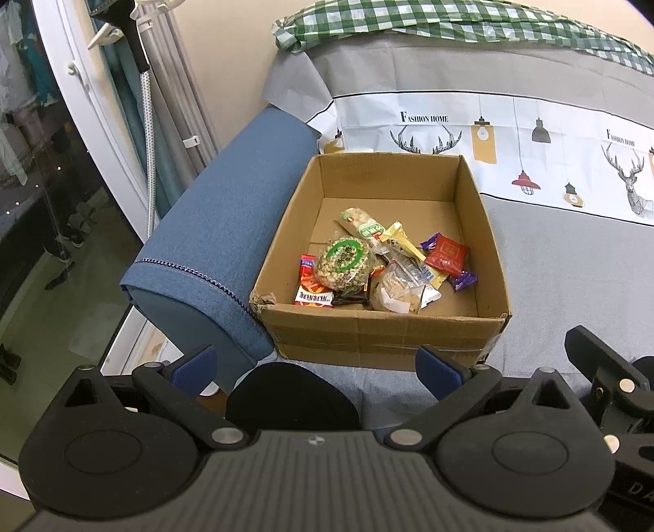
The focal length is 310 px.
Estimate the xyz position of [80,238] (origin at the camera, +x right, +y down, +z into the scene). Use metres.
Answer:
(-1.073, -0.153, 1.053)

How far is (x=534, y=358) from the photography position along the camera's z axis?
0.342 m

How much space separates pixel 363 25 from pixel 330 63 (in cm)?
13.8

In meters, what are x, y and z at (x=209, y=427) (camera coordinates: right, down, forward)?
(-0.025, 0.036, 0.061)

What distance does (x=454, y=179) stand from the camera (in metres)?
0.506

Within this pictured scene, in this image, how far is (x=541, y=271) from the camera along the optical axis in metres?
0.431

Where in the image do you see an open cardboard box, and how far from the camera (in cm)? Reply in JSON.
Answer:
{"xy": [384, 327], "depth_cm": 30.5}

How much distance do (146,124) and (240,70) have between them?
412 millimetres

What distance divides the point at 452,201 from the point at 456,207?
0.072 feet

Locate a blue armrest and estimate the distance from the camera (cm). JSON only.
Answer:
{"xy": [221, 229], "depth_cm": 39.4}

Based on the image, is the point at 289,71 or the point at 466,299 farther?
the point at 289,71

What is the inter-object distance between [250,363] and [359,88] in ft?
2.222

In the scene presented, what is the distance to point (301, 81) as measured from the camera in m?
0.654

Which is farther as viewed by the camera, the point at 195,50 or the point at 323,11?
the point at 195,50

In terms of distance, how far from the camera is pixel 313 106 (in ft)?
2.171

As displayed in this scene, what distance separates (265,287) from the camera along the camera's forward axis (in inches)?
14.31

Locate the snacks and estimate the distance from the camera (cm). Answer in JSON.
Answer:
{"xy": [398, 288], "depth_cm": 37.2}

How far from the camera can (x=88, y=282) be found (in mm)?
1039

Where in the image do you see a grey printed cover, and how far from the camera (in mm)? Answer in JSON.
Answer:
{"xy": [572, 278], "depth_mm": 403}

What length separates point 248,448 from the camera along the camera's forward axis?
55mm

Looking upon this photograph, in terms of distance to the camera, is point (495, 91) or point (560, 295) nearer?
point (560, 295)
